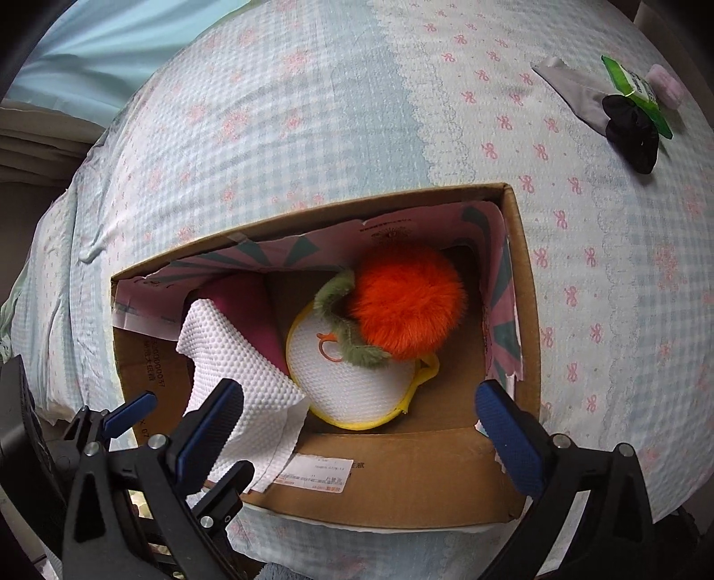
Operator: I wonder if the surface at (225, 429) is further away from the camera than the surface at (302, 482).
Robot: no
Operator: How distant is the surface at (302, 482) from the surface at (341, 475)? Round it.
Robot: 3 centimetres
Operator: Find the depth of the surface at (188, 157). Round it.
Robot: 27 centimetres
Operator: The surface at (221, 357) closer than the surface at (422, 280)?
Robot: no
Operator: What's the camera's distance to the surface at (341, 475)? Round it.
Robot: 15 centimetres
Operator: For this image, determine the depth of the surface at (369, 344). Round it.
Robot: 15 centimetres
